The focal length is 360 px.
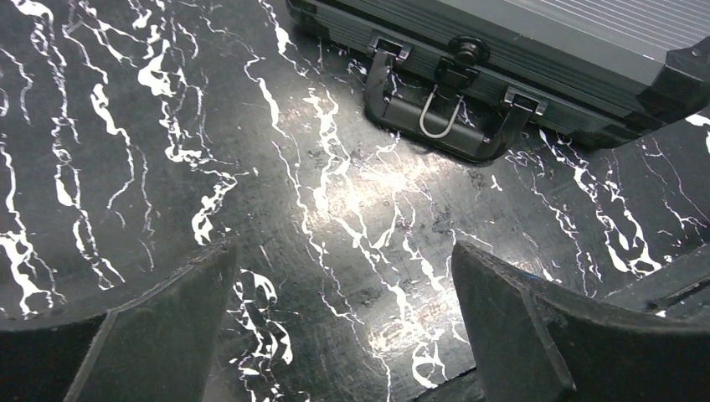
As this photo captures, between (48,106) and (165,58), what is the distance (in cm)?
11.3

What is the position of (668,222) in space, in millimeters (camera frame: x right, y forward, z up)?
(298, 332, -17)

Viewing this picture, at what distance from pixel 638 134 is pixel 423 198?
17.9cm

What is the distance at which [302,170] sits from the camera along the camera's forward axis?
1.071ft

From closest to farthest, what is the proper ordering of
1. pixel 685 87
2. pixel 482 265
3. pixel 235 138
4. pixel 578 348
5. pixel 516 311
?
1. pixel 578 348
2. pixel 516 311
3. pixel 482 265
4. pixel 685 87
5. pixel 235 138

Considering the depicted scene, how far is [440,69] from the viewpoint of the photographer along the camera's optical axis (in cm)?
30.4

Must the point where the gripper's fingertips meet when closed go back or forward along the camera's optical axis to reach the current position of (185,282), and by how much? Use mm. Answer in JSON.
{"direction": "back", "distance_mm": 46}

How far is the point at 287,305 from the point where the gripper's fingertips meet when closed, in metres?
0.18

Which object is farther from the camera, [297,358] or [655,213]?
[655,213]

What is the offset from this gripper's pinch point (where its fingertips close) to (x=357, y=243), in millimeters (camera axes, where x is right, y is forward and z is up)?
(11, 168, -16)

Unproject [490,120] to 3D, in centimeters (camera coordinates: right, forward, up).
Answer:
(13.5, 34.3, 8.0)

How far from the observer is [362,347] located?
0.990ft

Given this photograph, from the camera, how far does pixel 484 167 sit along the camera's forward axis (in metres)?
0.33

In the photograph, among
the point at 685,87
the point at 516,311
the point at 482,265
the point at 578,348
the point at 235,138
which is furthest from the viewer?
the point at 235,138

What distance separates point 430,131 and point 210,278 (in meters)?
0.24

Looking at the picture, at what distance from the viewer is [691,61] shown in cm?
24.5

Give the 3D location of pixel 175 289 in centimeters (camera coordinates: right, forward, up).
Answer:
(-4.7, 9.7, -2.3)

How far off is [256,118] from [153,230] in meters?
0.13

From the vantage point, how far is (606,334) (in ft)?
0.20

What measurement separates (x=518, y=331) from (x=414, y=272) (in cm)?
22.4

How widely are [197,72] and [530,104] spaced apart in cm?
29.9

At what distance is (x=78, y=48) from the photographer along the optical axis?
0.34 m

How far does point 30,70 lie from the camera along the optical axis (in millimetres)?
332

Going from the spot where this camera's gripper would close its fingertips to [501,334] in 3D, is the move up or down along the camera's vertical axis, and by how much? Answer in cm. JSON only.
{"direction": "down", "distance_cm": 2.0}

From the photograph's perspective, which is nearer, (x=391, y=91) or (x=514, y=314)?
(x=514, y=314)

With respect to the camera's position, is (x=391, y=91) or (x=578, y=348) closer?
(x=578, y=348)

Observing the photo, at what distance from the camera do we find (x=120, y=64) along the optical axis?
33.7cm
